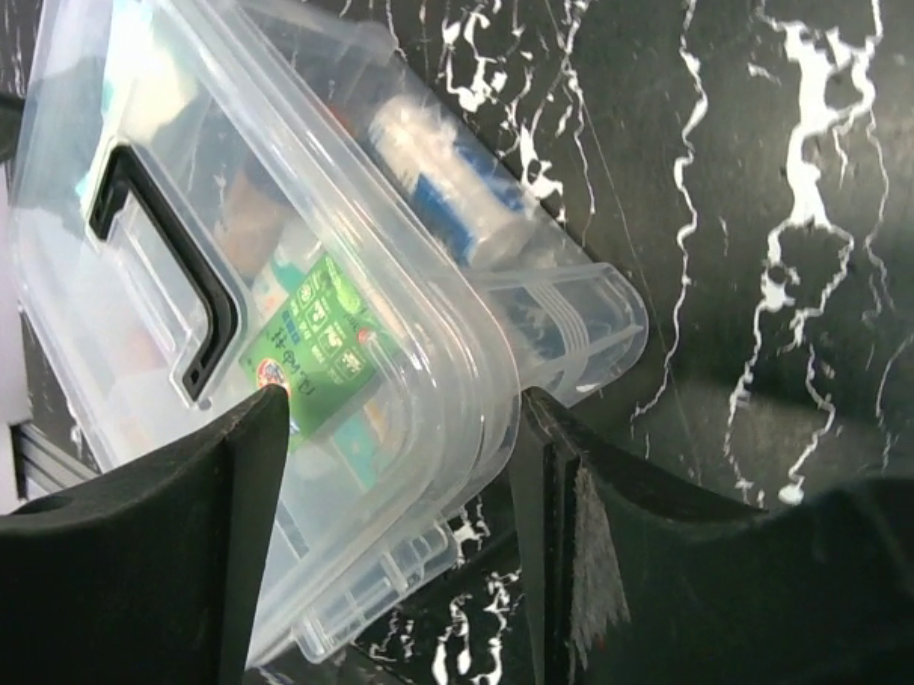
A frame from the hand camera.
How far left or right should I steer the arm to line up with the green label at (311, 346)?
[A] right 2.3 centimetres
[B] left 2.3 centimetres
[B]
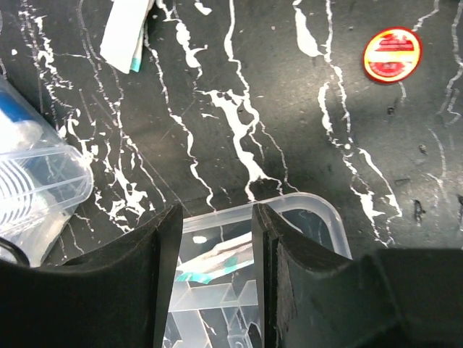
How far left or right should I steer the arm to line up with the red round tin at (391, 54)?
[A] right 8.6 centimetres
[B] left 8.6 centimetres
[A]
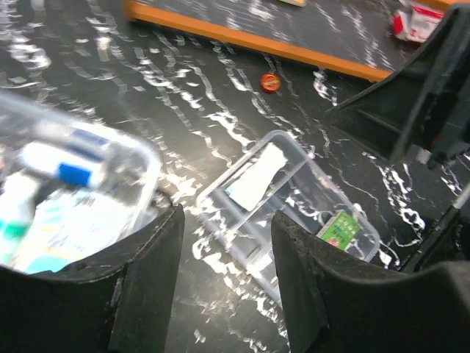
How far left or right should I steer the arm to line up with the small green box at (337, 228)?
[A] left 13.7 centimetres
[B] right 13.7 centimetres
[B]
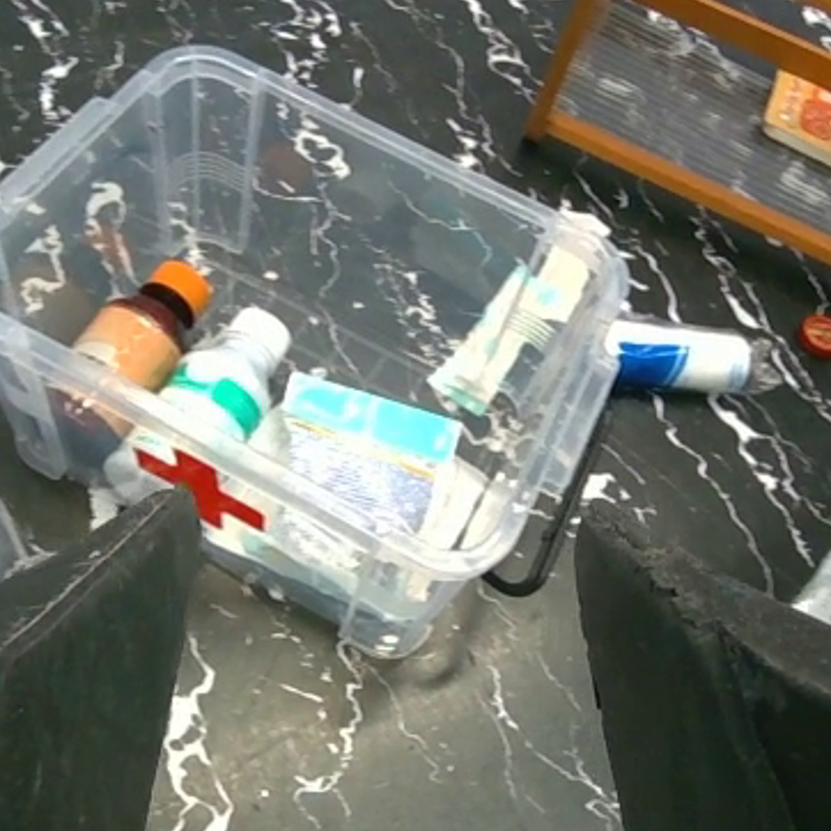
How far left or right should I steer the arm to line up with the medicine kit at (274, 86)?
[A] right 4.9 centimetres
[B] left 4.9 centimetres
[B]
